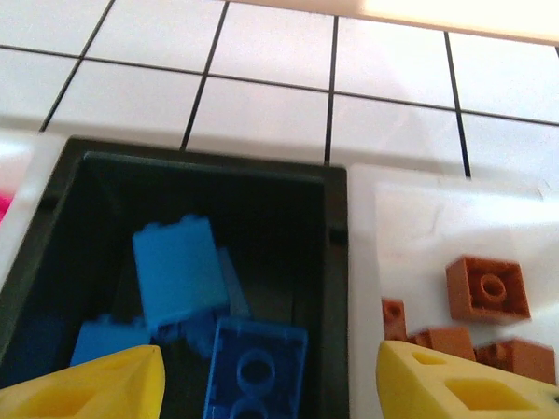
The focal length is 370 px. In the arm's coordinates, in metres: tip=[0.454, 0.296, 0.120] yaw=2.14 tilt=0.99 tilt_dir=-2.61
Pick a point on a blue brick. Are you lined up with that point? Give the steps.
Blue brick: at (253, 383)
Where the gripper would land if it went straight down: (262, 384)
Error right in the image ≈ -0.003 m
Error up in the image ≈ 0.001 m
Image right, in the arm's axes = (cos(yaw), sin(yaw)) = (cos(2.14), sin(2.14)) = (-0.539, 0.842)
Image up, in the arm's axes = (-sin(yaw), cos(yaw)) = (-0.842, -0.539)
Move = error right × image right + error up × image up = -0.003 × (-0.539, 0.842) + 0.001 × (-0.842, -0.539) = (0.001, -0.003) m
New position = tip + move = (0.454, 0.296) + (0.001, -0.003) = (0.455, 0.293) m
Distance to move = √(0.001² + (-0.003)²) = 0.003 m
Lined up (within 0.02 m)? 0.003 < 0.02, so yes
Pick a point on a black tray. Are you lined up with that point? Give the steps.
Black tray: at (337, 280)
Where the gripper would land if it went straight down: (262, 384)
Error right in the image ≈ 0.027 m
Error up in the image ≈ 0.033 m
Image right, in the arm's axes = (cos(yaw), sin(yaw)) = (cos(2.14), sin(2.14)) = (-0.539, 0.842)
Image up, in the arm's axes = (-sin(yaw), cos(yaw)) = (-0.842, -0.539)
Move = error right × image right + error up × image up = 0.027 × (-0.539, 0.842) + 0.033 × (-0.842, -0.539) = (-0.042, 0.005) m
New position = tip + move = (0.454, 0.296) + (-0.042, 0.005) = (0.412, 0.301) m
Distance to move = √((-0.042)² + 0.005²) = 0.042 m
Lined up (within 0.02 m)? 0.042 ≥ 0.02, so no
